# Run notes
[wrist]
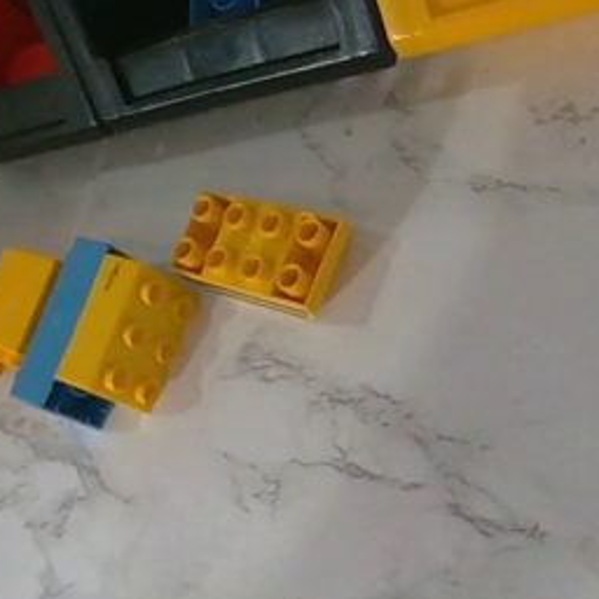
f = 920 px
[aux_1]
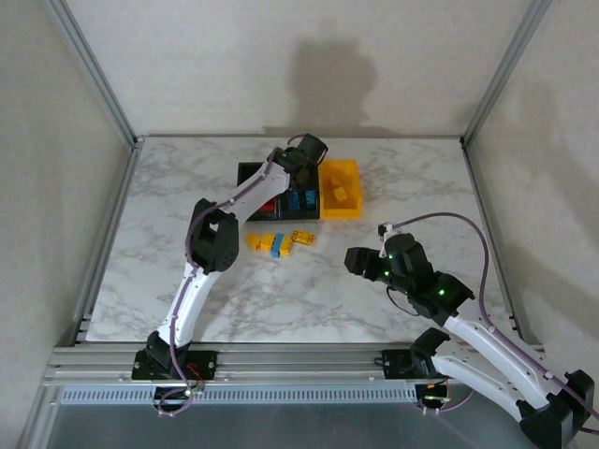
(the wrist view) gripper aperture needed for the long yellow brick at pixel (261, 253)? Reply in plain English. Best guess: 0.032 m.
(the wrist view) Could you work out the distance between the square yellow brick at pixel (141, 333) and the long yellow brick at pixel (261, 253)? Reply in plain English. About 0.051 m, straight-line.
